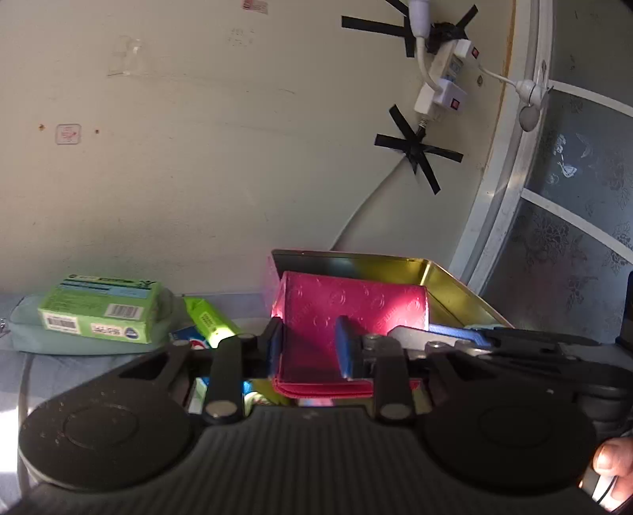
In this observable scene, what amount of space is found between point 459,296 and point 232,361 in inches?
17.13

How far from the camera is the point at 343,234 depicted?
0.45m

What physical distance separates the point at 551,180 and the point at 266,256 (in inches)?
23.36

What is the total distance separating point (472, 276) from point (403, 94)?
1.483ft

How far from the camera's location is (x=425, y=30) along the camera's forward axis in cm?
26.6

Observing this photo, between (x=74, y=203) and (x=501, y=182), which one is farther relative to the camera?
(x=501, y=182)

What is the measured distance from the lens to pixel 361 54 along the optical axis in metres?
0.32

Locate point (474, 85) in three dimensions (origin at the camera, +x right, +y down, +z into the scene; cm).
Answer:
(31.9, -32.5, 42.9)

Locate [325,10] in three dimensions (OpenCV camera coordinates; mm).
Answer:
(22, -306, 274)

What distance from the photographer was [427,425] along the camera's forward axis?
0.05m

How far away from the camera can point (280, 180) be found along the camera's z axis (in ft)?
1.21

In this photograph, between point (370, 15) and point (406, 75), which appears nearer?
point (370, 15)

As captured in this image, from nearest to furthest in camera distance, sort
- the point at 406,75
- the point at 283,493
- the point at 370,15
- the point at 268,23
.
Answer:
the point at 283,493
the point at 268,23
the point at 370,15
the point at 406,75

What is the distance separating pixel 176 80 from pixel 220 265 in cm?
24.2

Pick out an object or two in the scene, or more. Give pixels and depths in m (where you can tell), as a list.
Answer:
- taped power strip (443,79): 0.328 m
- pale teal pouch (23,329)
- bright green tube (209,321): 0.244 m
- blue packet (189,337)
- green box (98,313): 0.212 m
- open gold tin (443,285): 0.465 m

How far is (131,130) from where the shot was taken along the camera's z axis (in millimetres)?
258

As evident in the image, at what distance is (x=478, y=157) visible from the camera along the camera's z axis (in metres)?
0.52

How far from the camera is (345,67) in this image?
1.067 feet
